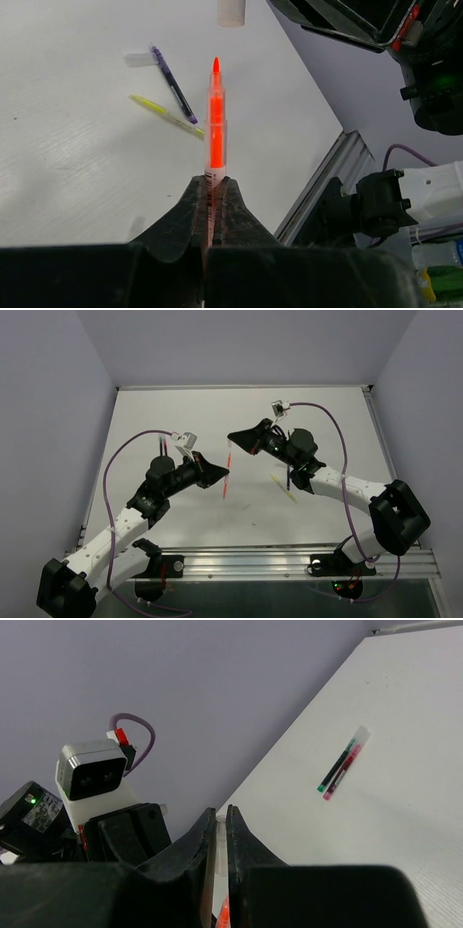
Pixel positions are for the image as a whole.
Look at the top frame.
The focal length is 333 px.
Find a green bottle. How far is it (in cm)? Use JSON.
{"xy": [458, 282], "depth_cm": 64.5}
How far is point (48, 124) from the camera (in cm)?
31.5
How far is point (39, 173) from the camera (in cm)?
29.5
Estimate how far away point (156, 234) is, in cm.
8.4
